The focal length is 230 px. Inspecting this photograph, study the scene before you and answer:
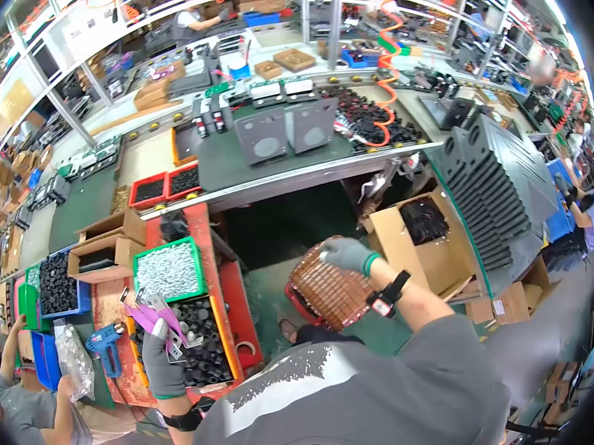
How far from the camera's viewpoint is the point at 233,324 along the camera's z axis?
94.0cm

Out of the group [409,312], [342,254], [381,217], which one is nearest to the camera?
[409,312]

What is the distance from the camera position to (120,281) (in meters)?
0.618

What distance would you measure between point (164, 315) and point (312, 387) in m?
0.249

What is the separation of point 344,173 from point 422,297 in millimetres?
580

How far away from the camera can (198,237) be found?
2.270 feet

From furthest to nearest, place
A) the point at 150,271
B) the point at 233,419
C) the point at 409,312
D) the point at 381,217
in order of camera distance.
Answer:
1. the point at 381,217
2. the point at 150,271
3. the point at 409,312
4. the point at 233,419

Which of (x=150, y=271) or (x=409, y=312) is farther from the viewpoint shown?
(x=150, y=271)

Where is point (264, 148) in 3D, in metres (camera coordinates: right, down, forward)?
(-0.108, -0.246, 0.724)

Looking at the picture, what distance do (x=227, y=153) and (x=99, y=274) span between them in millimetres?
658

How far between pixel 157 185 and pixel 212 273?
19.30 inches

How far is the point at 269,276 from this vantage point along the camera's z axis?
1.332 meters

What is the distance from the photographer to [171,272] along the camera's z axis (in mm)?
568

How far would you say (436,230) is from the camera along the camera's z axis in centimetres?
93.2

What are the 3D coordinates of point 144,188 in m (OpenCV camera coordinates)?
(-0.663, -0.149, 0.828)

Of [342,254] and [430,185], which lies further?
[430,185]

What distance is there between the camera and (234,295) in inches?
39.41

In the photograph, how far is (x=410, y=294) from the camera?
36.2cm

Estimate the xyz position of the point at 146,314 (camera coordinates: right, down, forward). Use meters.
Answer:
(-0.246, 0.154, 0.294)

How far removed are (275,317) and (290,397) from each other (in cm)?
112.3

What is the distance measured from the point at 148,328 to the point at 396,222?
92.2cm

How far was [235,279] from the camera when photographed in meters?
1.034
